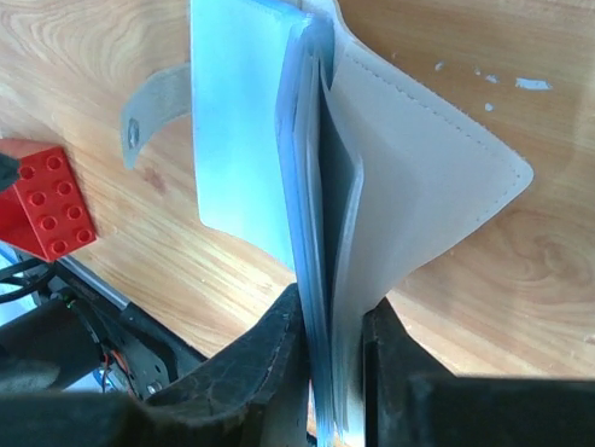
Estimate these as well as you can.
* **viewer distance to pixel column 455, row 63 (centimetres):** 13.6
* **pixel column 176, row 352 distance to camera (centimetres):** 34.9
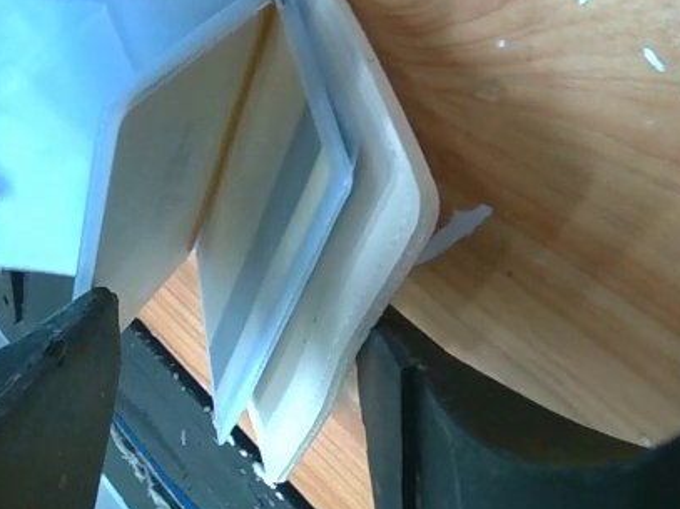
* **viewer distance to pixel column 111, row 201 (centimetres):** 13.0
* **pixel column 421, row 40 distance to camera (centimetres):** 13.3
